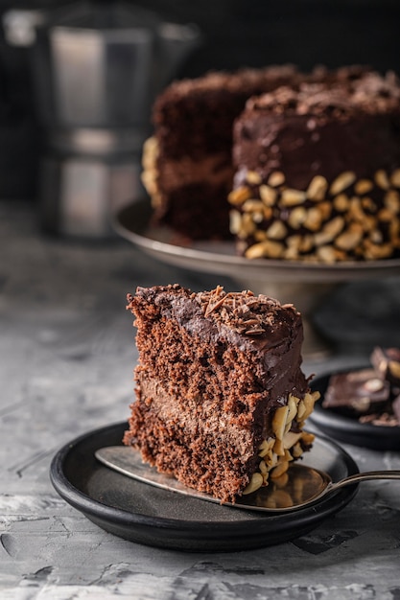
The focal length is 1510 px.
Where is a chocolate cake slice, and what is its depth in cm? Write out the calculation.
Location: (218, 388)
Endpoints: (189, 290), (247, 492)
Span in pixels = sqrt((247 - 189)^2 + (492 - 290)^2) = 210 px
True span: about 10.5 cm
Depth = focal length * true span / span in pixels = 1510 * 10.5 / 210 = 75.5 cm
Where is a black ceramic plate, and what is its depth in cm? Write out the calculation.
Location: (179, 509)
Endpoints: (56, 489), (341, 509)
Span in pixels = sqrt((341 - 56)^2 + (509 - 489)^2) = 286 px
True span: about 13.9 cm
Depth = focal length * true span / span in pixels = 1510 * 13.9 / 286 = 73.4 cm
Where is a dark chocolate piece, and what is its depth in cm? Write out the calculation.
Location: (357, 392)
Endpoints: (326, 391), (388, 392)
Span in pixels = sqrt((388 - 326)^2 + (392 - 391)^2) = 62 px
True span: about 3.7 cm
Depth = focal length * true span / span in pixels = 1510 * 3.7 / 62 = 90.1 cm
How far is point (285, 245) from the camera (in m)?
1.020
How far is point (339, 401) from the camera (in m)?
0.880
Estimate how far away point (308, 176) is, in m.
1.003
